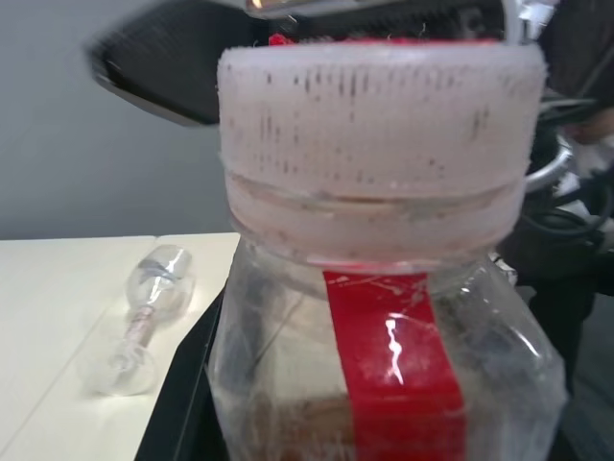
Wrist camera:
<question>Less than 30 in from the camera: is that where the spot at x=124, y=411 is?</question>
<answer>yes</answer>
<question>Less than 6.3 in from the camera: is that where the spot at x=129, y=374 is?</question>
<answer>no</answer>
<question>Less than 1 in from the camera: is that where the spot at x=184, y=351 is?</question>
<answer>no</answer>
